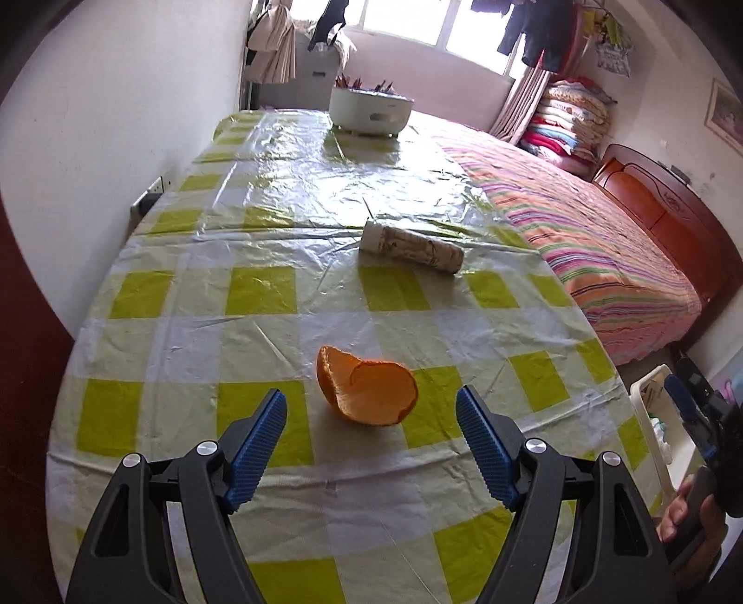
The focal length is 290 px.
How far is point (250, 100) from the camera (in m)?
1.379
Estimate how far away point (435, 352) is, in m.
0.217
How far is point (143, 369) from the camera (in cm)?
14.8
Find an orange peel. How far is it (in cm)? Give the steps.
Position in the image: (375, 393)
Edge pixels: (317, 377), (415, 402)
Apparent span = sqrt((415 - 317)^2 + (402 - 377)^2) = 101 px
Actual span: about 5.6 cm
Depth = focal length * actual span / apparent span = 290 * 5.6 / 101 = 16.1 cm
